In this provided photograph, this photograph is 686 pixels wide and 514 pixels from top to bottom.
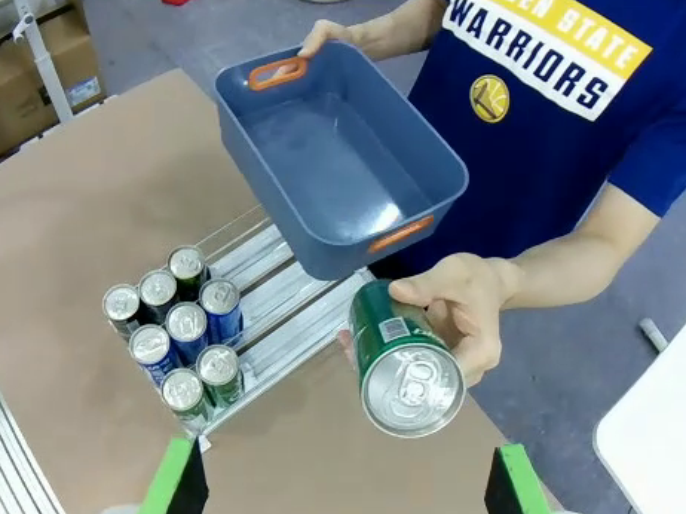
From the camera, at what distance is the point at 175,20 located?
102.31 inches

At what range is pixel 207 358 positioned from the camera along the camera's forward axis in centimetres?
65.8

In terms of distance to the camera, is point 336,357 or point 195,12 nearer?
point 336,357

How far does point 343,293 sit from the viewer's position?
2.754 ft

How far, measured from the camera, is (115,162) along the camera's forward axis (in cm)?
97.9

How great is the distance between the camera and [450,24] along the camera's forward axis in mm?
724

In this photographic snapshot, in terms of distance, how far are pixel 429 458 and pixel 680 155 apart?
527 millimetres

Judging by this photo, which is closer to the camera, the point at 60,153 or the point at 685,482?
the point at 685,482

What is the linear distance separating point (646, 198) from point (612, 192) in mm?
47

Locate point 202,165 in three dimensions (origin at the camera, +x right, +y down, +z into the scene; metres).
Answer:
(-0.260, -0.173, 0.979)

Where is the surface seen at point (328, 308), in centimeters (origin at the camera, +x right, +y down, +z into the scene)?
(-2.2, 7.8, 83.1)

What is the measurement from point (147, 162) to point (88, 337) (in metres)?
0.36

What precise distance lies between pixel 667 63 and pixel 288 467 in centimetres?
72.4

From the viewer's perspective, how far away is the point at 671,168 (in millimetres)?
582

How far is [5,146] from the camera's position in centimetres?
213.0

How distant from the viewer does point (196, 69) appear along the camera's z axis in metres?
2.39

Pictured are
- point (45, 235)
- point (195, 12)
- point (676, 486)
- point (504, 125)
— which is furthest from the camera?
point (195, 12)
